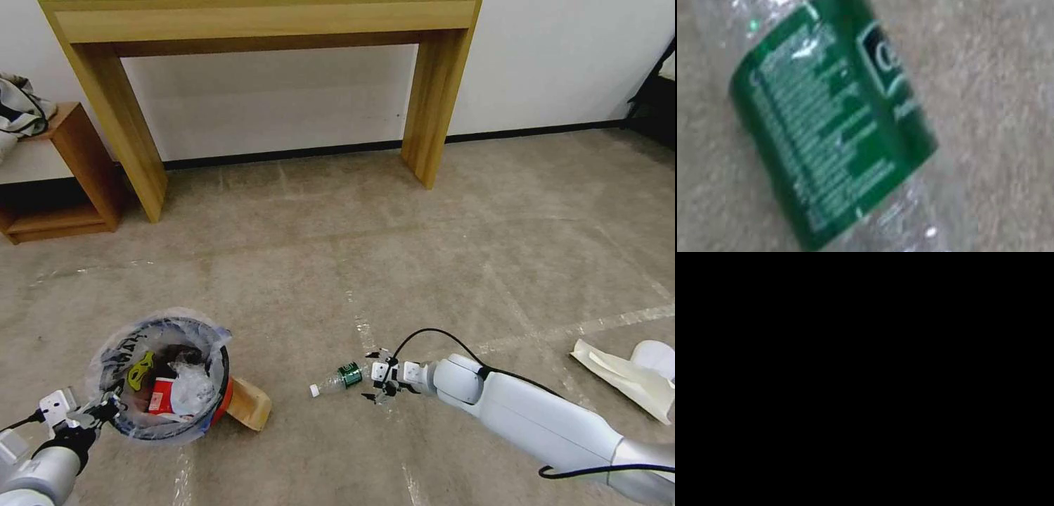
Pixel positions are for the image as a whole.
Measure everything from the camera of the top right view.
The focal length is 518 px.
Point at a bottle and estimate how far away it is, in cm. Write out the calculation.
Pixel: (817, 117)
Edges: (728, 88), (876, 18)
Size in pixels = √((876 - 728)² + (88 - 18)²) = 164 px
True size ≈ 5.6 cm
Depth = focal length · true size / size in pixels = 518 · 5.6 / 164 = 17.7 cm
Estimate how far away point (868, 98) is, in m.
0.176
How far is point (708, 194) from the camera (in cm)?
20.2
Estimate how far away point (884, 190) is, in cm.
17.5
